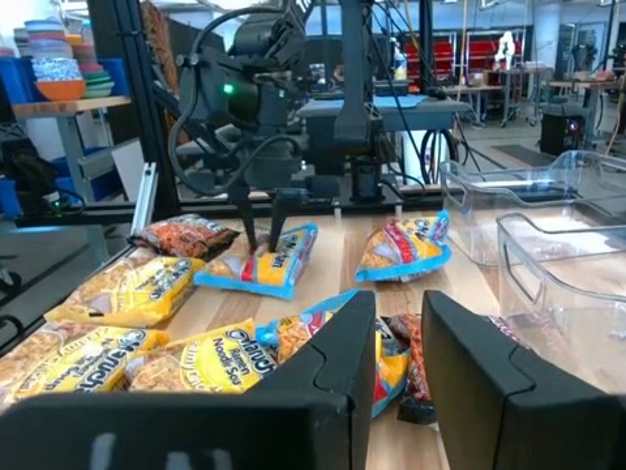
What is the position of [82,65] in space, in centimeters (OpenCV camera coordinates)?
(-135.5, -100.2, 266.5)

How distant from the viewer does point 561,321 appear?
29.2 centimetres

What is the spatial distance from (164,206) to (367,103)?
0.431 metres

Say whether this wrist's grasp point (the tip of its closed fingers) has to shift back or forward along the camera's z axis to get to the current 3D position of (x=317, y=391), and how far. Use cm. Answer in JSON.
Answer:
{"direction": "back", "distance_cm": 4.8}

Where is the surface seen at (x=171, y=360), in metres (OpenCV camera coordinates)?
(-0.114, 0.103, 0.358)

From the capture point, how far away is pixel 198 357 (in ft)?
1.192

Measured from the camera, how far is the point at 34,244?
319.5 cm

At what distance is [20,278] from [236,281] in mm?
2663

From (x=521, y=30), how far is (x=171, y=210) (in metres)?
5.024

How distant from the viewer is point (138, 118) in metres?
0.800

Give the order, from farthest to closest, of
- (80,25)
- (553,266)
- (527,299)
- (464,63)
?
(464,63) → (80,25) → (553,266) → (527,299)

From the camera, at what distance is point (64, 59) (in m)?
2.412

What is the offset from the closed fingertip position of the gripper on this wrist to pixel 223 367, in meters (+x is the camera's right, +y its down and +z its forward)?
(-0.094, 0.088, 0.244)

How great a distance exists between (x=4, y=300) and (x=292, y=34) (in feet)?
8.452

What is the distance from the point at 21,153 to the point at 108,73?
227.1 cm

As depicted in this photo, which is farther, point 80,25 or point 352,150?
point 80,25

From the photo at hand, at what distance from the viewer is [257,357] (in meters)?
0.362

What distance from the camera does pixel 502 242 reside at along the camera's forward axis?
0.370 meters

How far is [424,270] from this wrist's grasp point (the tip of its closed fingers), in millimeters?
414

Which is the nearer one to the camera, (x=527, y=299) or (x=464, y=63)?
(x=527, y=299)

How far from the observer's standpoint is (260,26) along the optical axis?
1.691ft

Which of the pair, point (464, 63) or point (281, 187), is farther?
point (464, 63)

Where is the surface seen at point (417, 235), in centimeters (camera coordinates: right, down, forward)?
(13.3, 0.1, 52.4)

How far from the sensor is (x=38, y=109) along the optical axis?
2272 mm

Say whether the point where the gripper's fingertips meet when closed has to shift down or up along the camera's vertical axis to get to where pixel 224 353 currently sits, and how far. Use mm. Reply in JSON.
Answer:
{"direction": "down", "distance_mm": 81}

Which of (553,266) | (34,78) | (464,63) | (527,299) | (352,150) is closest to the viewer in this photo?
(527,299)

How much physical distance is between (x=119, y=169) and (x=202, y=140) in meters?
2.920
